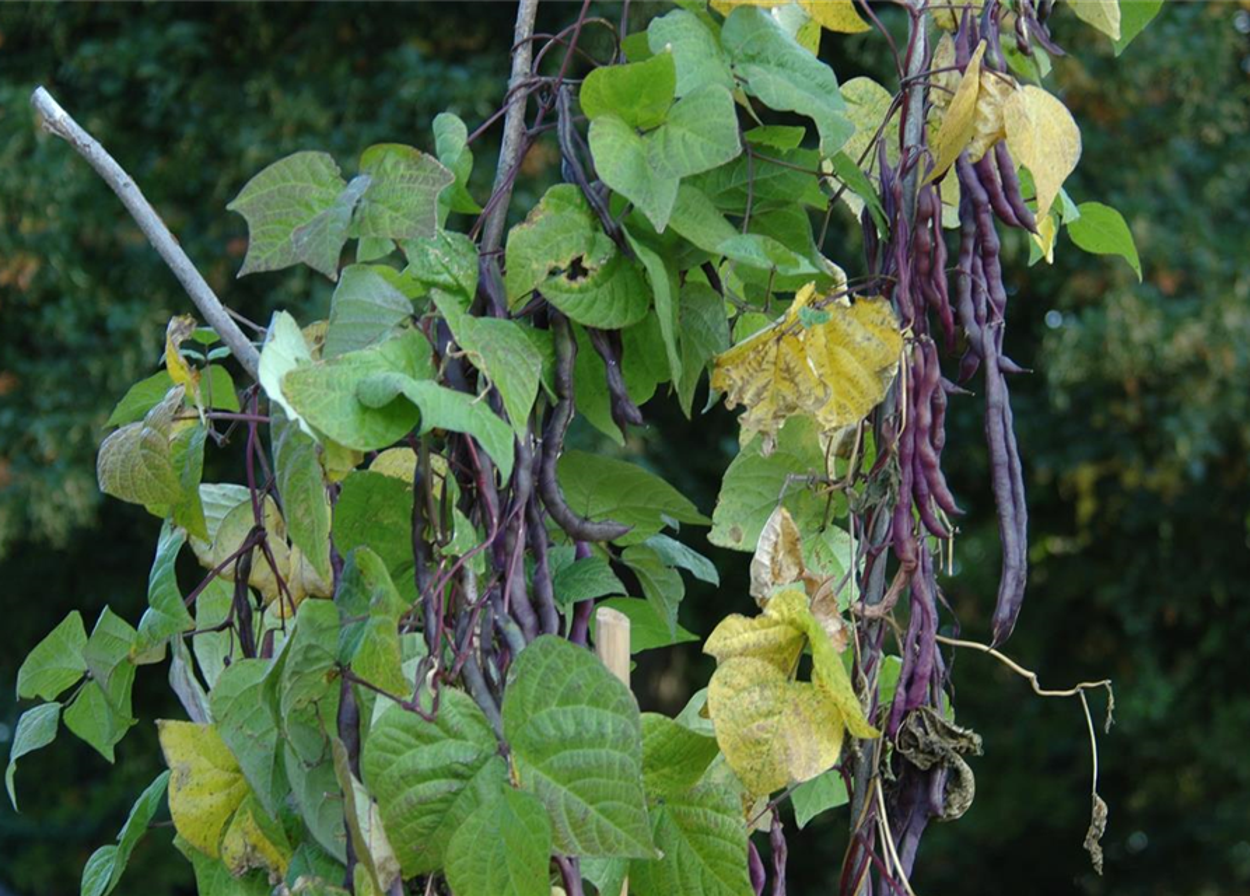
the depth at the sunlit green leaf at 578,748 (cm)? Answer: 110 cm
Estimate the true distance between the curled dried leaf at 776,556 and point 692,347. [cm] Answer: 15 cm
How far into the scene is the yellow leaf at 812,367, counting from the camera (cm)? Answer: 121 cm
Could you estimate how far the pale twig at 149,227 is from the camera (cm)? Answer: 127 cm
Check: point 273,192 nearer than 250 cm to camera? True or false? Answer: true
